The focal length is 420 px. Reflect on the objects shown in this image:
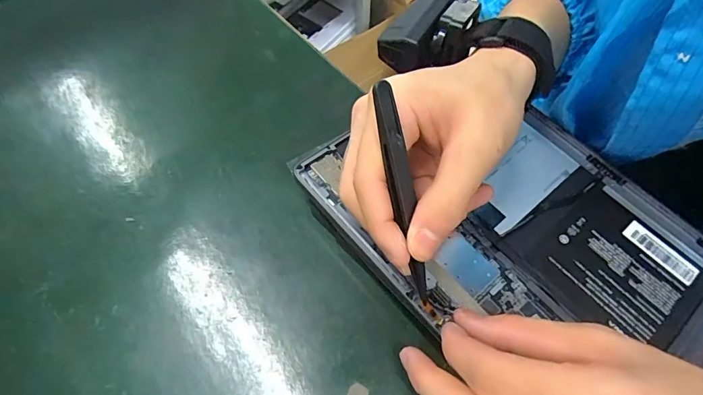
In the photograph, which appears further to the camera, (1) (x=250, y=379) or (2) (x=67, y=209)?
(2) (x=67, y=209)

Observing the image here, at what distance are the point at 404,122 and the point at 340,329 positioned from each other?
0.126 meters

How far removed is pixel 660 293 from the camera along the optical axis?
235 mm

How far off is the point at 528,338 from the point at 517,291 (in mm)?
48

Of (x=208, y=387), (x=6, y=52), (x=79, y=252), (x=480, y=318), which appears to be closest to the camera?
(x=480, y=318)

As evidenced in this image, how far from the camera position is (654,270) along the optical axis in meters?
0.241

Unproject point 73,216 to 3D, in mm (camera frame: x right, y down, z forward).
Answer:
(-182, 12, 273)

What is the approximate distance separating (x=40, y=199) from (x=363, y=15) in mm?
840

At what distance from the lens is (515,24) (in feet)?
0.795

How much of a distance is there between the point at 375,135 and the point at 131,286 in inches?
6.93

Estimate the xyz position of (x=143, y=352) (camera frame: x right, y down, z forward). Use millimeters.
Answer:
(-117, 87, 233)

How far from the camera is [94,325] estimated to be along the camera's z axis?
0.239 meters

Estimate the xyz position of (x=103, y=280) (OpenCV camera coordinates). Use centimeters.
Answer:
(-15.1, 5.0, 25.3)

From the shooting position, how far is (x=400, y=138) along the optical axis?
19.5 cm

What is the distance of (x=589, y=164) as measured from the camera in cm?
27.8

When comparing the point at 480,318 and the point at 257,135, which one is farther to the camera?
the point at 257,135

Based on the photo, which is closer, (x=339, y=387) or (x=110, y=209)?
(x=339, y=387)

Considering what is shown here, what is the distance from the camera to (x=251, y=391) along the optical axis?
0.226 meters

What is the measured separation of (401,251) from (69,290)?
0.202m

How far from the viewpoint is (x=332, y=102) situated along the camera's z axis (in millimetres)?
327

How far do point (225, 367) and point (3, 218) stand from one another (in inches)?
7.13

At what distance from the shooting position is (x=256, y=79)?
338 millimetres

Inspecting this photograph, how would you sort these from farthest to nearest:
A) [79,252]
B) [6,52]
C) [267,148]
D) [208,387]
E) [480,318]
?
[6,52], [267,148], [79,252], [208,387], [480,318]
